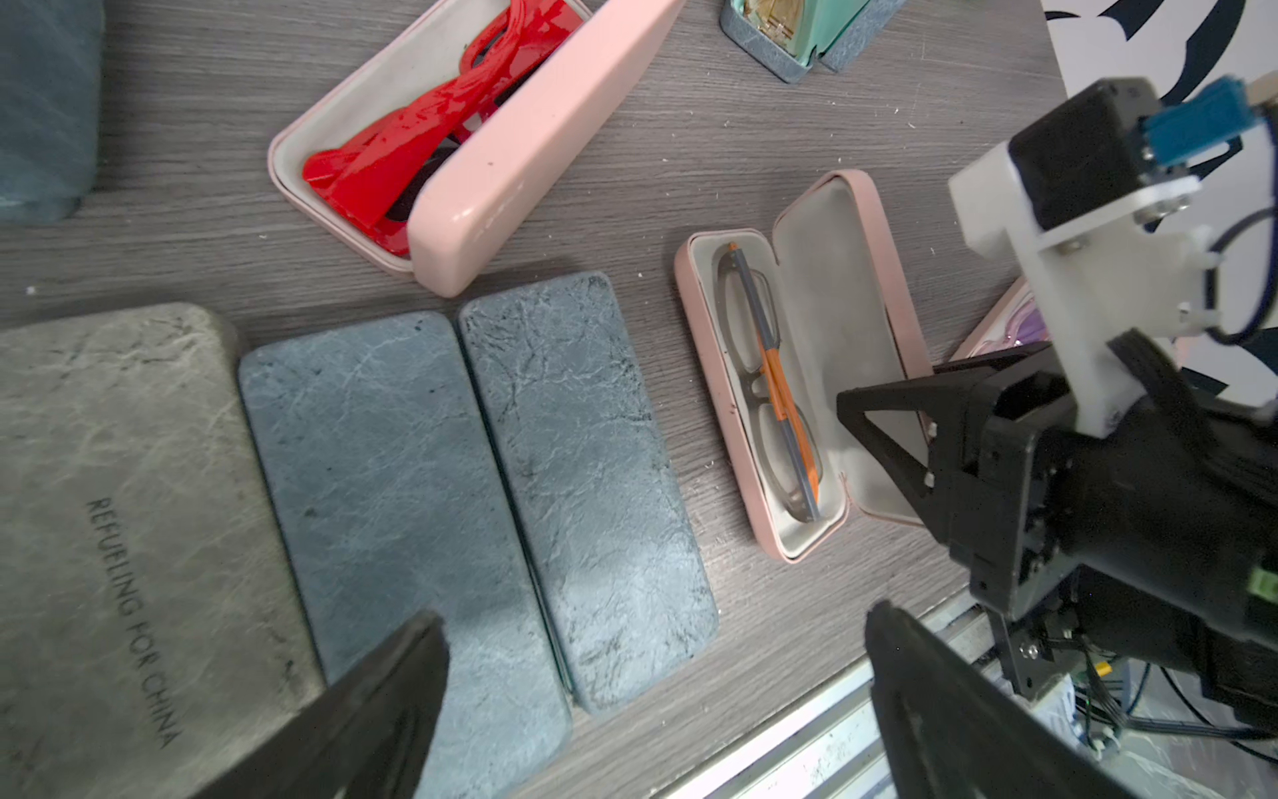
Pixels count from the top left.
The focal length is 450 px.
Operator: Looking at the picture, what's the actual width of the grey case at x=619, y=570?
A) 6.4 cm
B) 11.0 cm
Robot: A
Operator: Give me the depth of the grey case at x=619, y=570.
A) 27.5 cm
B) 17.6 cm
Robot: B
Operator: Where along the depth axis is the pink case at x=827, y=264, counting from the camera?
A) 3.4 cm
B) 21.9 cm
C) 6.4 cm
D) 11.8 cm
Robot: B
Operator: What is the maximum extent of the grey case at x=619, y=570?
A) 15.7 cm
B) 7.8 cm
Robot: A
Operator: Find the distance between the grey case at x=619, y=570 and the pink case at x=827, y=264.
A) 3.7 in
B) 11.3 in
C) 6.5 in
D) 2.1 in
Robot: C
